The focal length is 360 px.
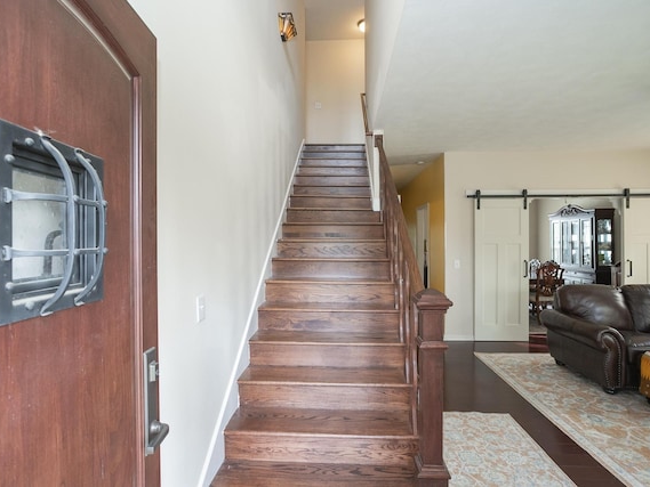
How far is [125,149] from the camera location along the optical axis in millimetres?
823

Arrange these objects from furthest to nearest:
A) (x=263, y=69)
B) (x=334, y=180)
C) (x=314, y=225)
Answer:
(x=334, y=180) > (x=314, y=225) > (x=263, y=69)

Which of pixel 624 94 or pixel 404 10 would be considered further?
pixel 624 94

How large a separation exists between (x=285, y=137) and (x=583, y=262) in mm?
6580

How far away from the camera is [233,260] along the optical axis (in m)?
2.21

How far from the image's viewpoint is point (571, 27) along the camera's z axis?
2.08m

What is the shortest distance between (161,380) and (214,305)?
0.61 m

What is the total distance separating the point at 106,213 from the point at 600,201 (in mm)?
8144

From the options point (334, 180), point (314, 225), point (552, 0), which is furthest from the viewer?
point (334, 180)

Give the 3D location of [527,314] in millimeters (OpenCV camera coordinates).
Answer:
(2915, 1020, 5125)

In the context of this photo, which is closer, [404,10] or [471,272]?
[404,10]

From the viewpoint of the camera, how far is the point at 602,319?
3.66 metres

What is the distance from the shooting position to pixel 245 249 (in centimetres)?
248

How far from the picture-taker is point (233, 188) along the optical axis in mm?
2170

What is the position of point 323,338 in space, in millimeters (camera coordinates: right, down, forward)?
(-7, 687, 2600)

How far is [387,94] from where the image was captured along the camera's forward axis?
10.1 ft

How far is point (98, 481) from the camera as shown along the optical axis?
72cm

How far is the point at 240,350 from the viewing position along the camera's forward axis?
2.36 meters

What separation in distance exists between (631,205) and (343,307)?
4.82 m

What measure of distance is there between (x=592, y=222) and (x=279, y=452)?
23.7 ft

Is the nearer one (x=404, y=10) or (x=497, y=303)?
(x=404, y=10)

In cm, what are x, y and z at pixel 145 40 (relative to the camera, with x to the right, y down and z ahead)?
(-46, -52, 93)

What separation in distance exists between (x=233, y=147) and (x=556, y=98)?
2.90 metres
